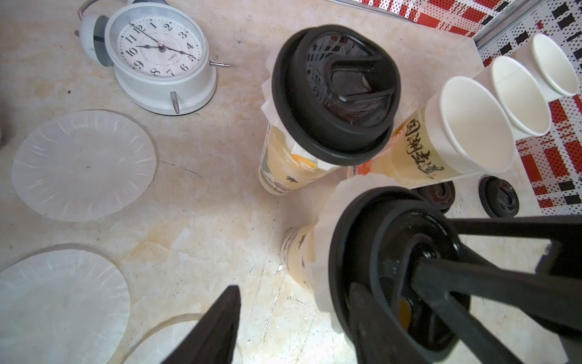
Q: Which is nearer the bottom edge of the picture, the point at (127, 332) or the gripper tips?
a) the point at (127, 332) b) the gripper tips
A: a)
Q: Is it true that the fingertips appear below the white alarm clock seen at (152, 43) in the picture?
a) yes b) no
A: a)
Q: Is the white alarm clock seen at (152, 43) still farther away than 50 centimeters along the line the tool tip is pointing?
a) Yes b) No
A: b)
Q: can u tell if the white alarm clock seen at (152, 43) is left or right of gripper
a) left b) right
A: a)
